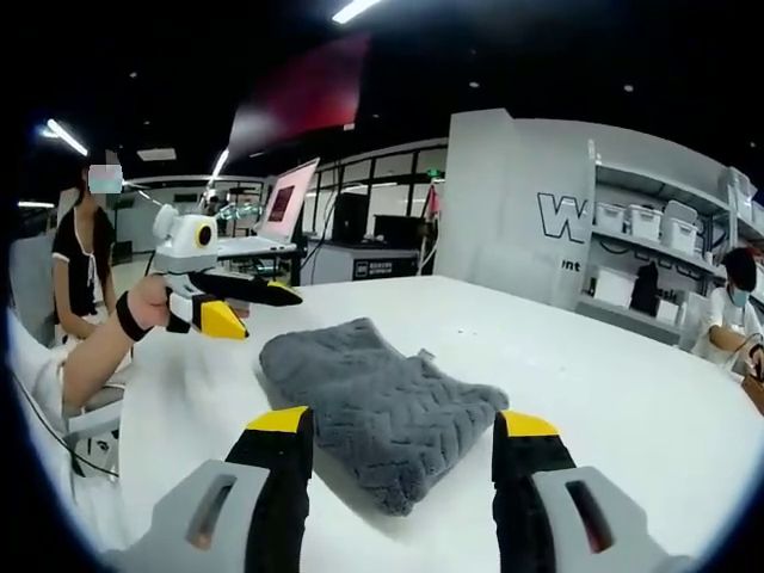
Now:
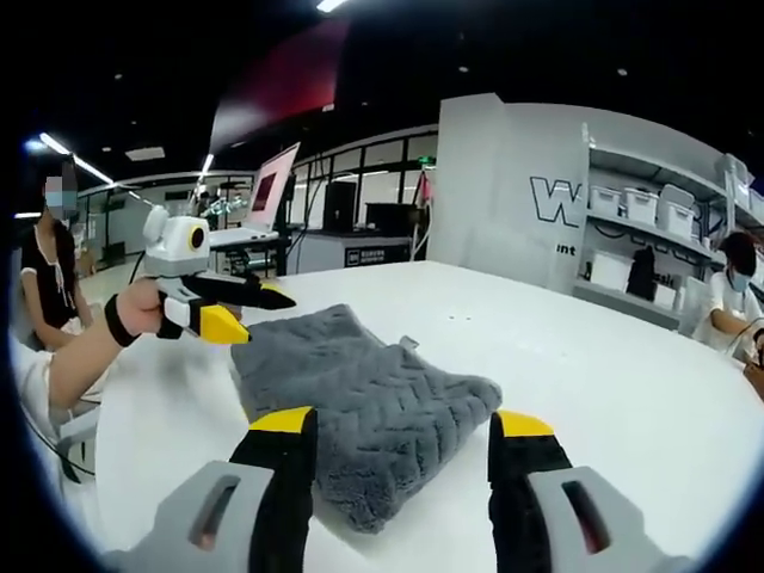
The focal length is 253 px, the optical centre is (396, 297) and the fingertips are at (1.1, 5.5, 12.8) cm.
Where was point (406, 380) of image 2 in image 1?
[426, 387]
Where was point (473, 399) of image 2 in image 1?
[485, 404]
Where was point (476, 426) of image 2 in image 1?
[487, 427]
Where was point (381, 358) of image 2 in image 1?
[403, 368]
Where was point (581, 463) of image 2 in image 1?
[585, 464]
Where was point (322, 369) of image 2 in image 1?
[350, 376]
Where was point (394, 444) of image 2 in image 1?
[422, 438]
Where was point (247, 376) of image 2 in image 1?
[280, 382]
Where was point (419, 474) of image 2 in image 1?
[444, 463]
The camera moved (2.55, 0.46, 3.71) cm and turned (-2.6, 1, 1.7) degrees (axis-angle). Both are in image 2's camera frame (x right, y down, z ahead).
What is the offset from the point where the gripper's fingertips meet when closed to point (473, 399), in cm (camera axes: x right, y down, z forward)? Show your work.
Match in image 1: (485, 404)
Lens distortion: too large to triangulate
Depth ≈ 23.2 cm
Right of the camera ≈ 7.8 cm
Down from the camera ≈ 10.3 cm
Offset = (right, down, depth) - fingertips = (7.8, 10.3, 23.2) - (1.1, 5.5, 12.8) = (6.7, 4.8, 10.4) cm
Would the fingertips close on that exact spot? no
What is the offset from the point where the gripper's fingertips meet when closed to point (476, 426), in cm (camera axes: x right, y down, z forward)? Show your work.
Match in image 1: (487, 427)
Lens distortion: too large to triangulate
Depth ≈ 21.8 cm
Right of the camera ≈ 8.0 cm
Down from the camera ≈ 12.8 cm
Offset = (right, down, depth) - fingertips = (8.0, 12.8, 21.8) - (1.1, 5.5, 12.8) = (6.9, 7.3, 9.0) cm
Would the fingertips close on that exact spot? no
